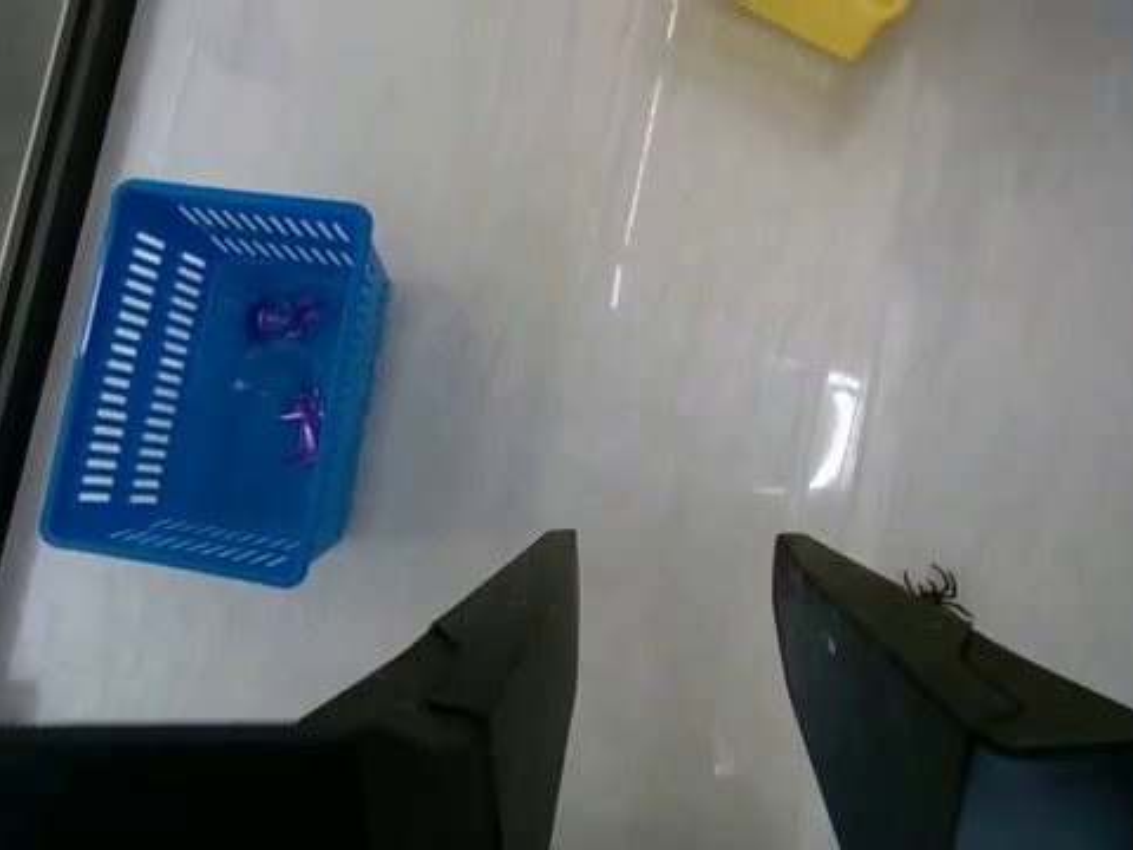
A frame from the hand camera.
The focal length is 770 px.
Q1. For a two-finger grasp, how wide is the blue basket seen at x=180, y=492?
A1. 114 mm

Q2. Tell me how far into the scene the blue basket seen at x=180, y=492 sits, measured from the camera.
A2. 349 mm

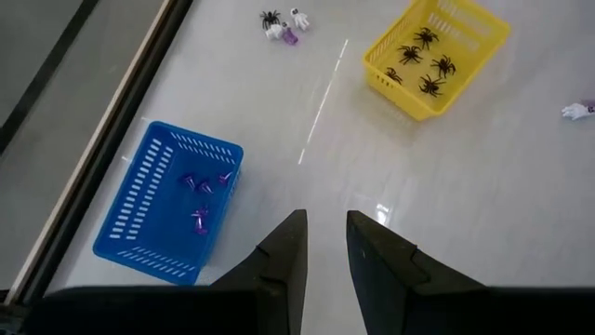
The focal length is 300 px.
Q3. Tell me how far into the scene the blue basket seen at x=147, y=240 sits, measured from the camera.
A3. 352 mm

